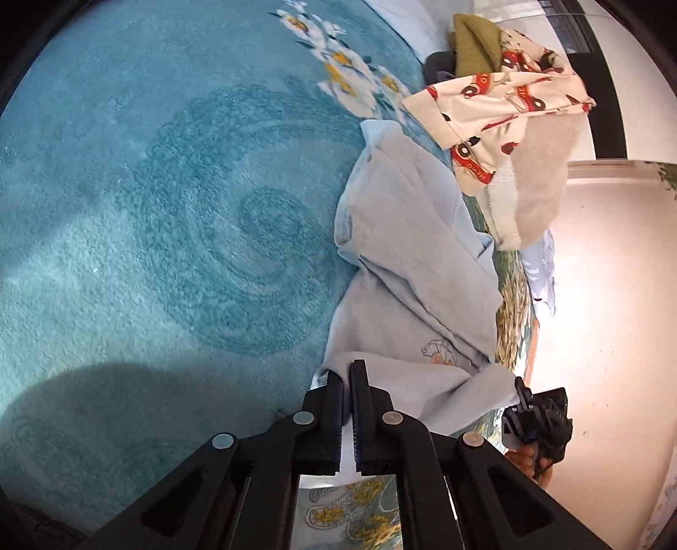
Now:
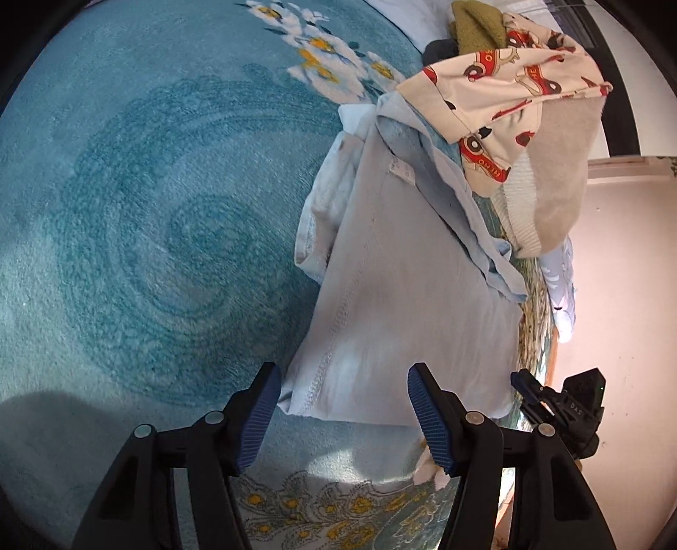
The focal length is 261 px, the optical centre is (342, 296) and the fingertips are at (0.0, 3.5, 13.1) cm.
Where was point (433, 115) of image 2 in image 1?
[432, 126]
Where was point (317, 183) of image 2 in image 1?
[350, 185]
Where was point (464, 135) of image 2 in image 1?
[456, 143]
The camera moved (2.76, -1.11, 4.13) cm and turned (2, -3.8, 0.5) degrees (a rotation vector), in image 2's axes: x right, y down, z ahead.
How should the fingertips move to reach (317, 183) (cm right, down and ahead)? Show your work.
Same point in image 1: (350, 185)
Lens distortion: small
Without the rotation = (350, 185) rotated by (-2, 3.8, -0.5) degrees = (366, 195)
Parallax in x = 366 - 317 = 49 px
Pixels from centre = 366 - 342 = 24 px
Depth = (focal length * move right - pixels from centre * move ahead) / parallax = (261 * 2.76 - 24 * 4.13) / 49 = (720.36 - 99.12) / 49 = 621.24 / 49 = 12.7 cm
Right of the camera ≈ -1.3 cm
Down from the camera ≈ -5.9 cm
From the fingertips = (right, down, depth) - fingertips = (-1.3, -5.9, 12.7) - (0.0, 3.5, 13.1) = (-1.3, -9.4, -0.4) cm
Would the fingertips close on that exact spot? no
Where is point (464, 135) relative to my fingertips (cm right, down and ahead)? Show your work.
Same point in image 1: (456, 143)
Lens distortion: significant, but it mostly cancels in the depth
Without the rotation = (456, 143) rotated by (-2, 3.8, -0.5) degrees = (473, 149)
Parallax in y = 149 - 135 = 14 px
Pixels from centre = 149 - 296 = -147 px
Depth = (focal length * move down - pixels from centre * move ahead) / parallax = (261 * (-1.11) - (-147) * 4.13) / 14 = (-289.71 - (-607.11)) / 14 = 317.4 / 14 = 22.7 cm
Right of the camera ≈ 13.7 cm
Down from the camera ≈ -18.0 cm
From the fingertips = (right, down, depth) - fingertips = (13.7, -18.0, 22.7) - (0.0, 3.5, 13.1) = (13.7, -21.5, 9.6) cm
Would the fingertips close on that exact spot? no
